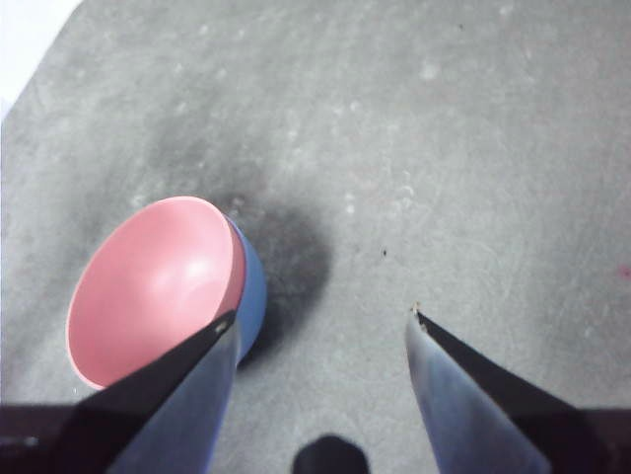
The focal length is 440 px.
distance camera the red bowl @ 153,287 391 mm
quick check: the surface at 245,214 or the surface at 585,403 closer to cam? The surface at 585,403
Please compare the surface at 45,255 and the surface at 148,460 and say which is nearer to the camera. The surface at 148,460
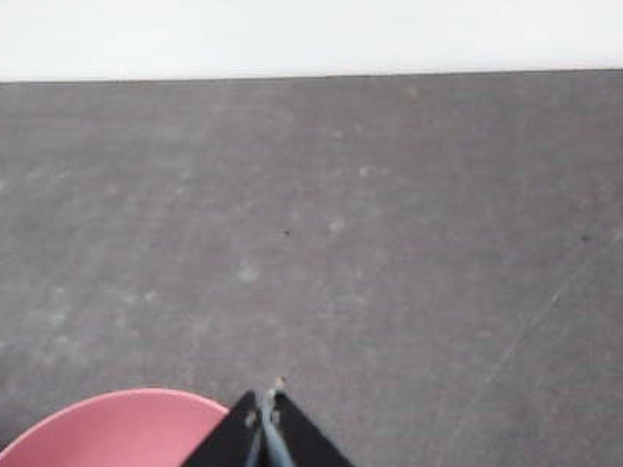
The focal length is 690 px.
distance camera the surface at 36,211 608 mm
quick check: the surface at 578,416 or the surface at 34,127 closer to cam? The surface at 578,416
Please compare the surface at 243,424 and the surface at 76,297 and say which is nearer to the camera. The surface at 243,424
